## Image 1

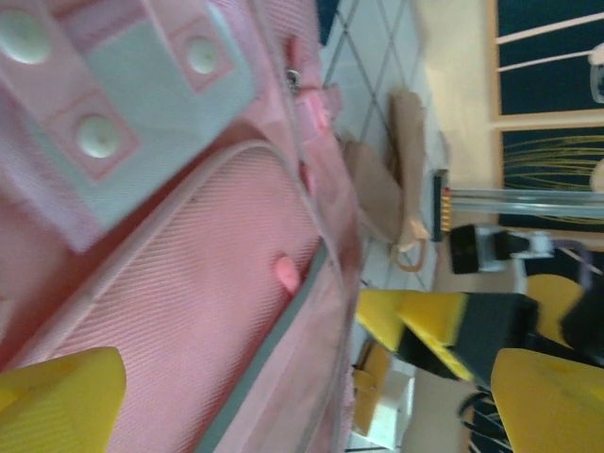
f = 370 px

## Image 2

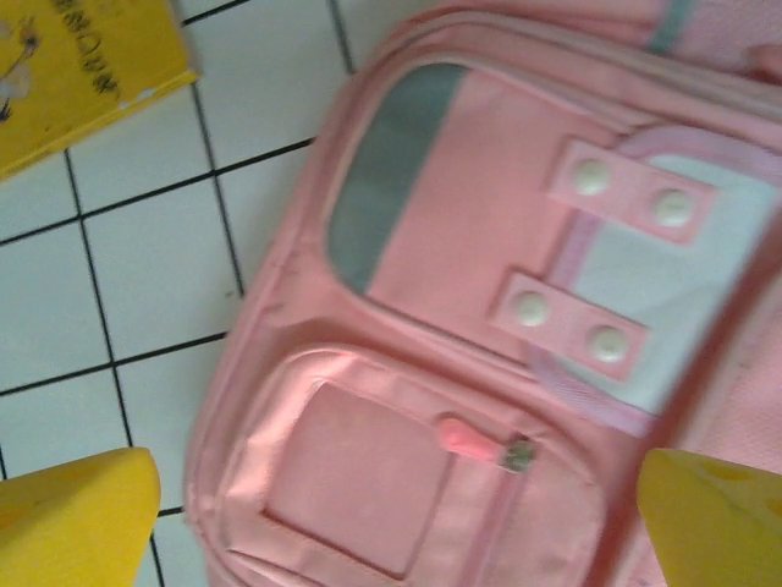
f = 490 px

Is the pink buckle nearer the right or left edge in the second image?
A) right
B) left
A)
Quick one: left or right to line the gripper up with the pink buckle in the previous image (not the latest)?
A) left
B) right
A)
